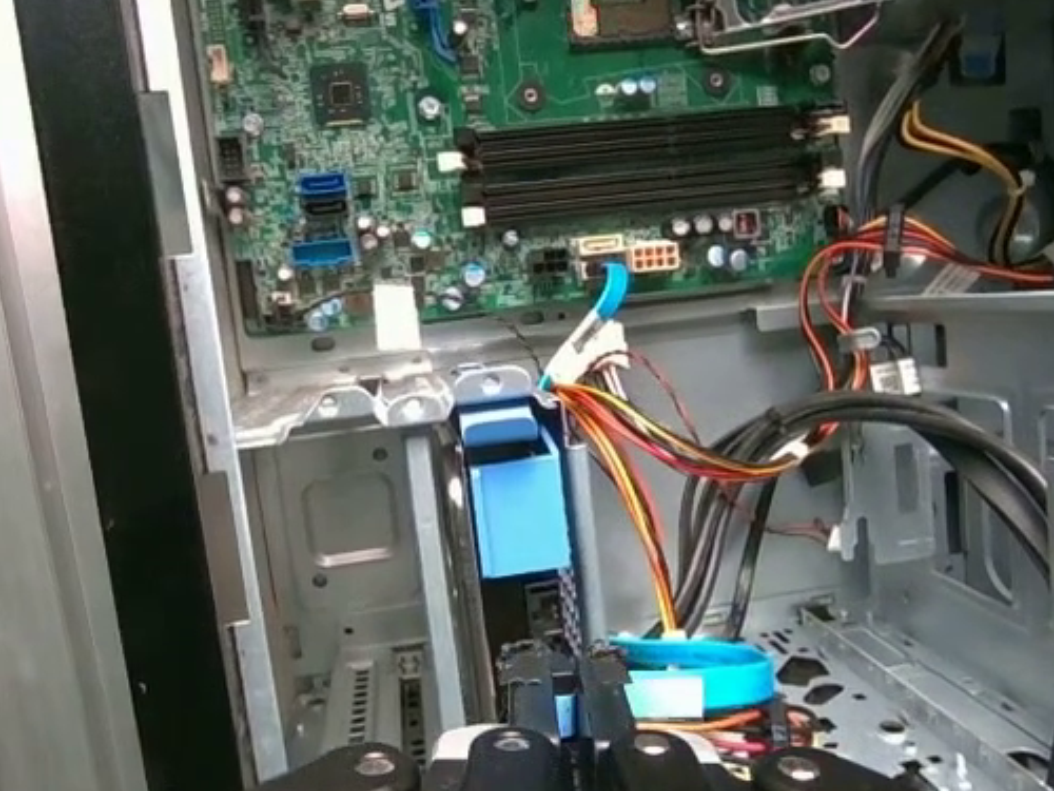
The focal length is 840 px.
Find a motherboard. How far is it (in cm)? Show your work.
Location: (479, 102)
Opposite edges: (209, 101), (833, 101)
Apparent size = 833 - 209 = 624 px
Physical size ~ 24.8 cm
Depth = focal length * physical size / apparent size = 840 * 24.8 / 624 = 33.4 cm
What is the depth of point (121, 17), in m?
0.158
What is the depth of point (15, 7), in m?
0.155
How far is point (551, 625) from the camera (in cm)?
20.2
